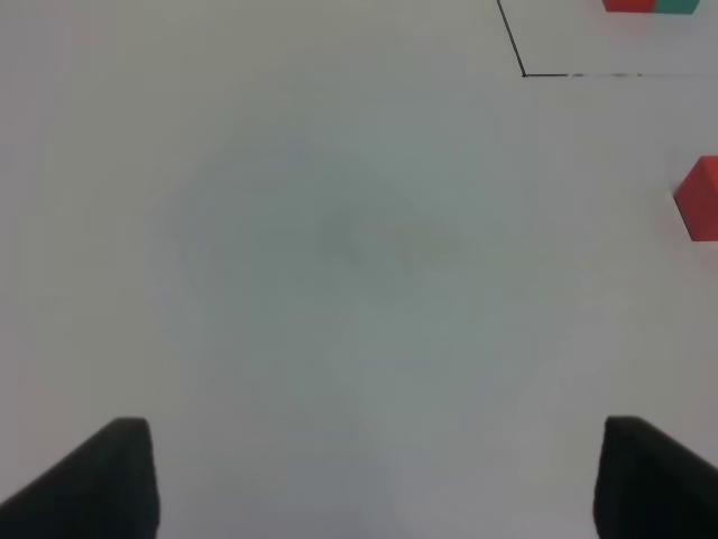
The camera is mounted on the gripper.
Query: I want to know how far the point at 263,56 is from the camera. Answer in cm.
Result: Maybe 51.7 cm.
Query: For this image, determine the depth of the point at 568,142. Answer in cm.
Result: 48.5 cm from the camera.
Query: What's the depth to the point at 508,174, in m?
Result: About 0.465 m.
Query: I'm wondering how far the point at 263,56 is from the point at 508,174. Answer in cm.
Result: I'd say 20.5 cm.
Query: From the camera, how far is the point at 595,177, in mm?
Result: The point at 595,177 sits about 468 mm away.
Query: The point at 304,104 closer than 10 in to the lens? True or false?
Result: false
